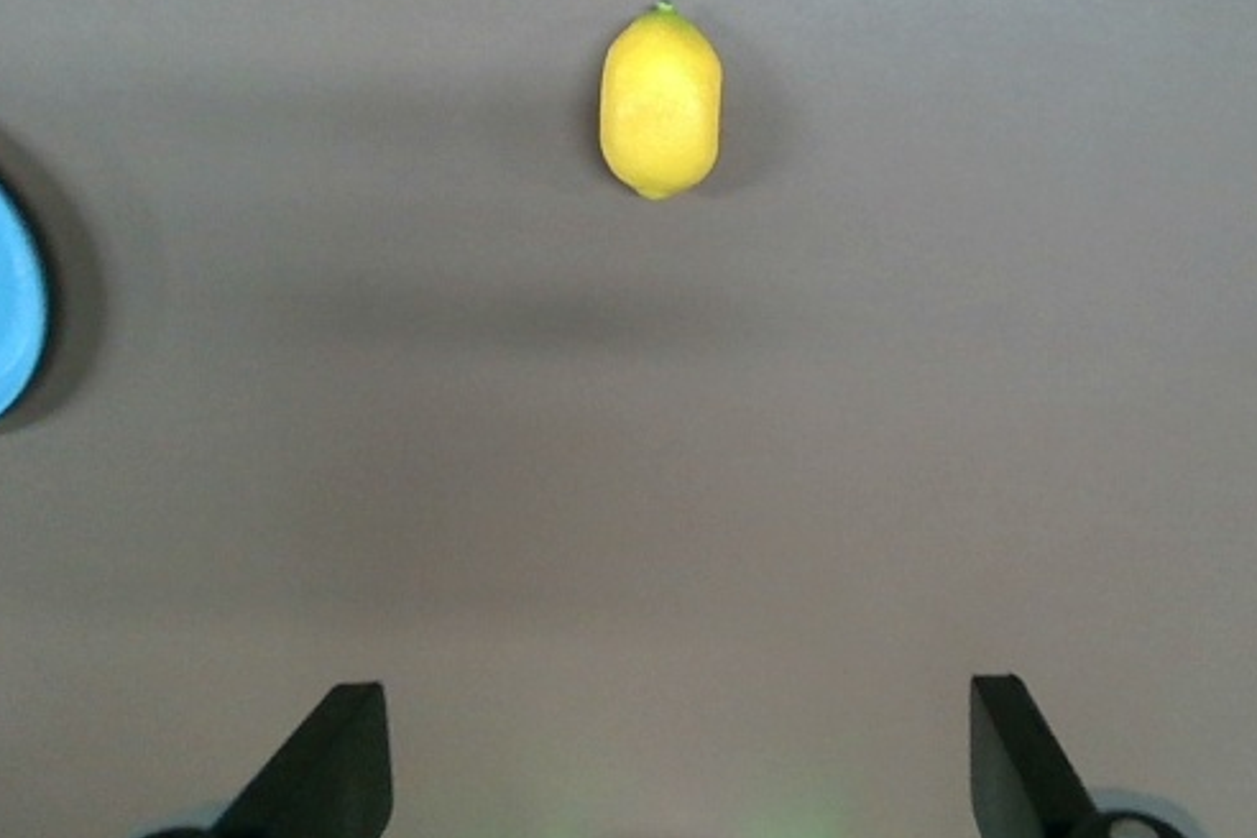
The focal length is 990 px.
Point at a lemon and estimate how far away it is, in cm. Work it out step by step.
Pixel: (665, 72)
Edges: (657, 198), (664, 1)
Apparent size = √((664 - 657)² + (198 - 1)²) = 197 px
Actual size ≈ 9.4 cm
Depth = focal length · actual size / apparent size = 990 · 9.4 / 197 = 47.2 cm
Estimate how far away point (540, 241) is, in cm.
53.7
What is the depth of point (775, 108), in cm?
51.2
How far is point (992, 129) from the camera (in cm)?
51.3
